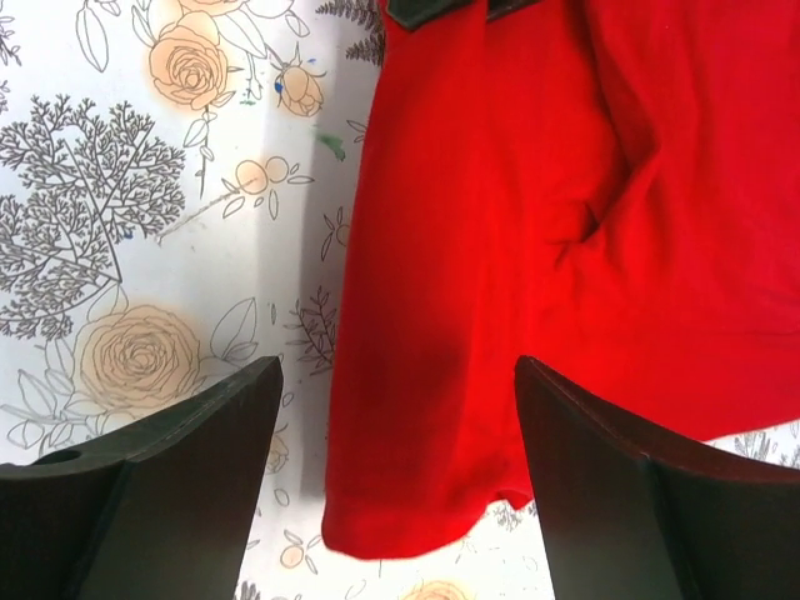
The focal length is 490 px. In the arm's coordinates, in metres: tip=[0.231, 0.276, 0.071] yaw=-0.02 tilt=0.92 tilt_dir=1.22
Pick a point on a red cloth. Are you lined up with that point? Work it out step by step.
Red cloth: at (579, 199)
Where the gripper would land if lowered straight down: (383, 364)
Gap right in the picture ≈ 0.115 m
Gap up in the picture ≈ 0.068 m
Picture right, in the arm's axes = (cos(yaw), sin(yaw)) = (cos(-0.02), sin(-0.02)) = (1.000, -0.020)
Picture up, in the arm's axes = (-sin(yaw), cos(yaw)) = (0.020, 1.000)
Move = gap right · picture right + gap up · picture up = 0.115 · (1.000, -0.020) + 0.068 · (0.020, 1.000) = (0.116, 0.066) m
Target = tip + move = (0.231, 0.276) + (0.116, 0.066) = (0.347, 0.342) m
Length of the move = √(0.116² + 0.066²) = 0.133 m
Lined up (within 0.02 m)? 0.133 ≥ 0.02, so no
